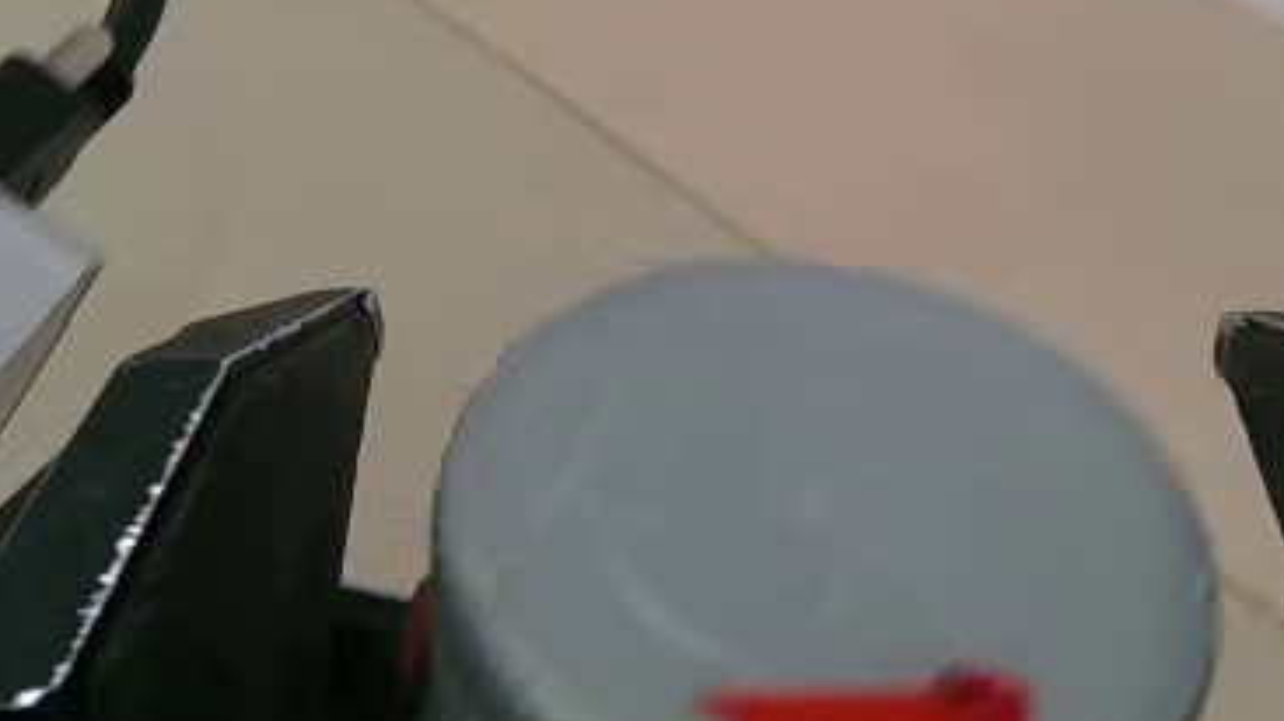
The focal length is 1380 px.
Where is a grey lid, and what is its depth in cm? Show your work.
Position in the image: (809, 614)
Endpoints: (433, 523), (1199, 720)
Size in the image = √((1199 − 433)² + (720 − 523)²) = 791 px
Physical size ≈ 4.0 cm
Distance from the camera = focal length × physical size ÷ size in the image = 1380 × 4.0 ÷ 791 = 7.0 cm
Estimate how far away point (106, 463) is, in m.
0.07
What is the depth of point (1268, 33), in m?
0.67
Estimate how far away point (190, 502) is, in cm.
6.5
